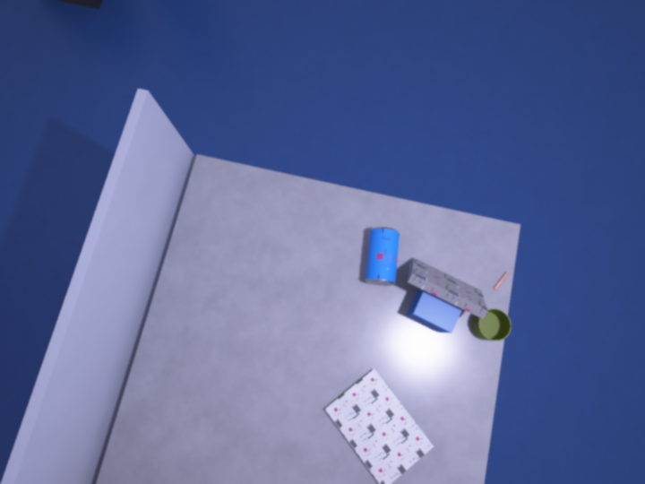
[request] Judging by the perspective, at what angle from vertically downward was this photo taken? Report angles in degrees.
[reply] 12
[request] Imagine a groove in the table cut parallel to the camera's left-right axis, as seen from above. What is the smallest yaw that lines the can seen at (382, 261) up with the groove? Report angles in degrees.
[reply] 83
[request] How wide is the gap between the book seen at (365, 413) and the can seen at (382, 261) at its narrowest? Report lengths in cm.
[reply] 18.3
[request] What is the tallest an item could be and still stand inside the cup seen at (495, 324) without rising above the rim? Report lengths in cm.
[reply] 5.0
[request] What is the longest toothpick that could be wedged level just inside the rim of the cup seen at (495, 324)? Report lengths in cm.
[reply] 6.5
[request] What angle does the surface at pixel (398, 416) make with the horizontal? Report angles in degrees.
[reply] 0
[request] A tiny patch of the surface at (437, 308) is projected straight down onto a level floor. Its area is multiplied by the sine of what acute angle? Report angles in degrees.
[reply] 90
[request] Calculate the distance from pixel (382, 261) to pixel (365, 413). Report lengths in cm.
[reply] 32.6
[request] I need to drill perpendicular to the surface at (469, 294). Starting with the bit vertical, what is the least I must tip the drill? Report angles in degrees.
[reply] 60
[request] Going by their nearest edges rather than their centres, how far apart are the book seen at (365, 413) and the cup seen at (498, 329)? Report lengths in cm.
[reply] 22.5
